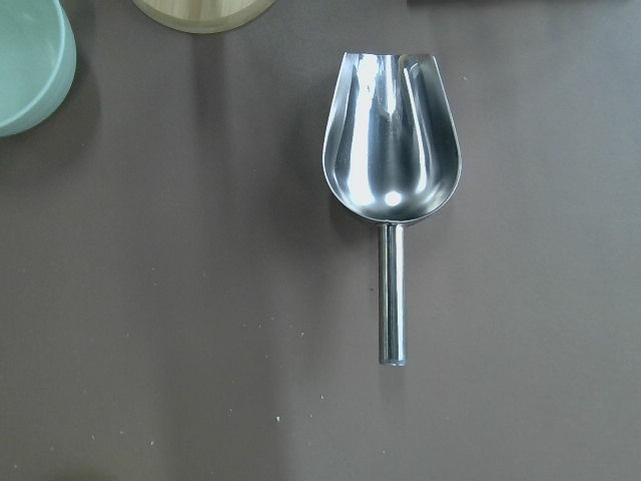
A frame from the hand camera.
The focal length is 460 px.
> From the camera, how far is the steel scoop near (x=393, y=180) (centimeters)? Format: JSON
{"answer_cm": 34.1}
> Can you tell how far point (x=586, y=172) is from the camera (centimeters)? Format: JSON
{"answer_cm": 36.5}
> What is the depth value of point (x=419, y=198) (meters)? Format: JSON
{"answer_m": 0.333}
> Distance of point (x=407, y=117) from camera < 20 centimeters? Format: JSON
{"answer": false}
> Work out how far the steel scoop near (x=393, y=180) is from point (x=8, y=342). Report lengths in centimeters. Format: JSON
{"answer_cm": 32.1}
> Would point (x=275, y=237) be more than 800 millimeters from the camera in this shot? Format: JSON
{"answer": false}
